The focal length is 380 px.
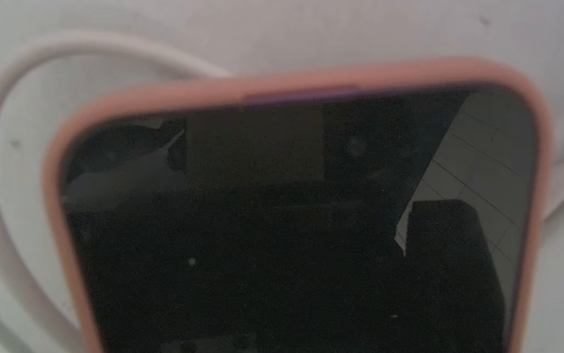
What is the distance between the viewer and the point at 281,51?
0.068 metres

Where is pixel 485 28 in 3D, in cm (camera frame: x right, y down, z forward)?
(3.6, -2.5, 6.8)

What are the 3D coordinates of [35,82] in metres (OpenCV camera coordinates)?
(-0.046, -0.017, 0.069)

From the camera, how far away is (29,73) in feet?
0.226

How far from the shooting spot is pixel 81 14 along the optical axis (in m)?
0.066

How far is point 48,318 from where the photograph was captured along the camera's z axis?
0.088 metres

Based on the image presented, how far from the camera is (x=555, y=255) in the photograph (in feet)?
0.276

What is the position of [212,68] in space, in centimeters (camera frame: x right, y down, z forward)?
(-1.3, -1.9, 6.9)

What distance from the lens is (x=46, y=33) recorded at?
2.62 inches

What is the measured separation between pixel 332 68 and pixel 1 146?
6.6 centimetres

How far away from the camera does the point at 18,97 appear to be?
0.070 meters

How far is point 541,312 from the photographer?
8.9 cm

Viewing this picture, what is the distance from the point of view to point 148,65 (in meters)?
0.069
